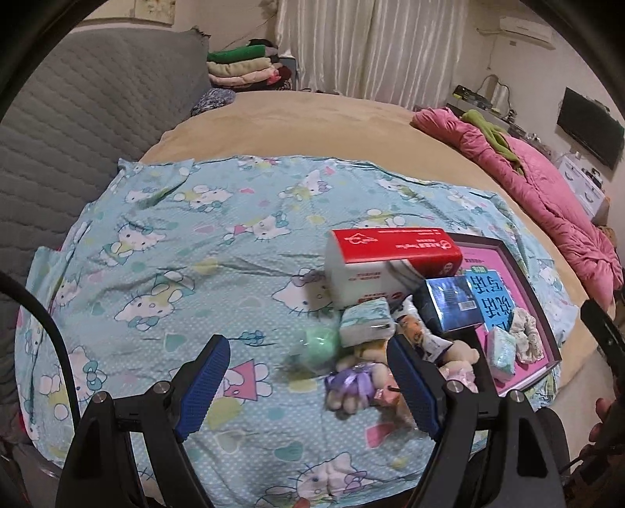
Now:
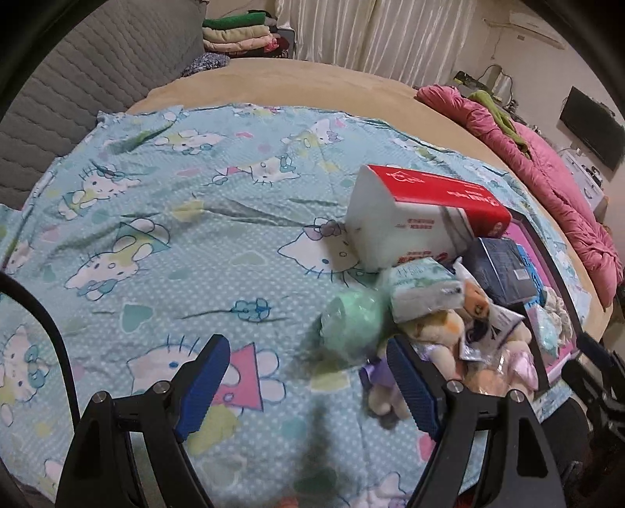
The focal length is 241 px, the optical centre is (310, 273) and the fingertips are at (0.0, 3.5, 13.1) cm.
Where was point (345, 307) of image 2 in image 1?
[307, 338]
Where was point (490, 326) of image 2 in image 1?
[424, 350]
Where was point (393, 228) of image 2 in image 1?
[347, 281]
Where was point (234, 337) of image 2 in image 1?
[241, 355]
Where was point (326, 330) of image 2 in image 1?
[297, 352]
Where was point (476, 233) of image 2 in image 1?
[425, 275]
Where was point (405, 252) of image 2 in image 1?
[362, 295]
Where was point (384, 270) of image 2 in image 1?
[347, 308]
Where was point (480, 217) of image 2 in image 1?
[427, 262]
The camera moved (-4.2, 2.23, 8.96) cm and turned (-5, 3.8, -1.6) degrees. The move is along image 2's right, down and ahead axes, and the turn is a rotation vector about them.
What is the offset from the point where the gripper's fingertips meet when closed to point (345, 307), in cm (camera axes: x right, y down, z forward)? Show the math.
In image 1: (307, 338)
Lens distortion: small
Corrected for the turn = (307, 338) rotated by (5, -3.8, 1.6) degrees = (290, 316)
Disparity in x = 290 - 345 = -55 px
Pixels from centre = 290 - 310 = -20 px
Depth = (focal length * move right - pixels from centre * move ahead) / disparity = (241 * (-4.2) - (-20) * 8.96) / (-55) = (-1012.2 - (-179.2)) / (-55) = -833 / (-55) = 15.1 cm
Right of the camera = (x - centre x) * depth / focal length = (345 - 310) * 15.1 / 241 = 2.2 cm
Down from the camera = (y - centre y) * depth / focal length = (307 - 273) * 15.1 / 241 = 2.1 cm
Offset = (right, down, depth) - fingertips = (2.2, 2.1, 15.1) - (0.0, 3.5, 13.1) = (2.2, -1.4, 2.0) cm
Would closing now pinch that exact spot? no
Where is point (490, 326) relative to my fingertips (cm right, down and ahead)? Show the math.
In image 1: (424, 350)
Lens distortion: too large to triangulate
Estimated depth ≈ 15.1 cm
Right of the camera ≈ 14.7 cm
Down from the camera ≈ 4.3 cm
Offset = (right, down, depth) - fingertips = (14.7, 4.3, 15.1) - (0.0, 3.5, 13.1) = (14.7, 0.8, 2.0) cm
Would closing now pinch that exact spot? no
